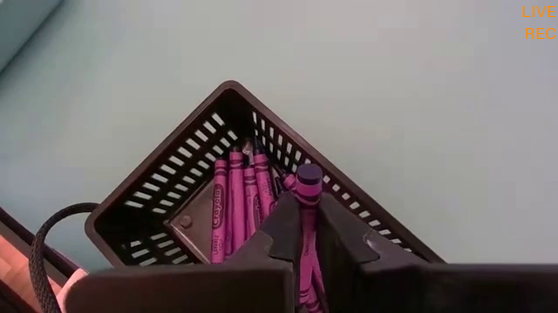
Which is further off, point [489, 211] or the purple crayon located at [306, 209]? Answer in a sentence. I think point [489, 211].
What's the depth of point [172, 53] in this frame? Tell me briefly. Depth: 0.218 m.
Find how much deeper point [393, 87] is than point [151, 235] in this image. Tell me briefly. 0.040 m, approximately.
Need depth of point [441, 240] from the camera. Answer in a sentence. I'd say 0.194 m.
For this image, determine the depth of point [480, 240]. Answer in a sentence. It's about 0.195 m away.
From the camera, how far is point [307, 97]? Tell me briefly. About 0.215 m.
